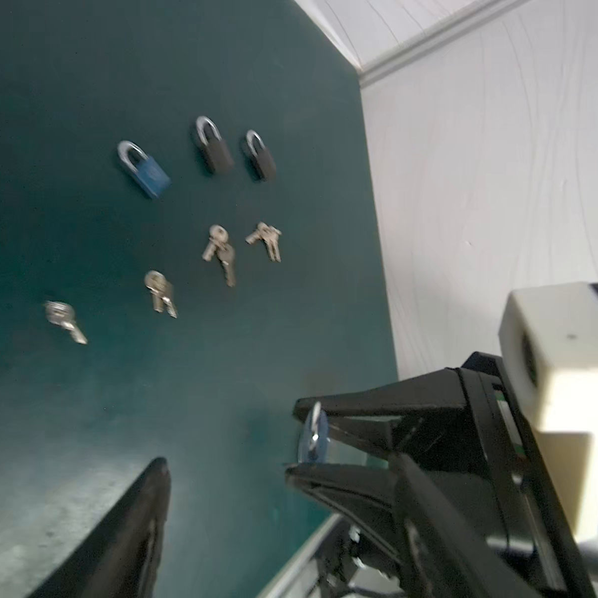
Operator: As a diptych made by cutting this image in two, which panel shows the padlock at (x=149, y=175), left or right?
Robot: left
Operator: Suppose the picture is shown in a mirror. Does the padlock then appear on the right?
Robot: yes
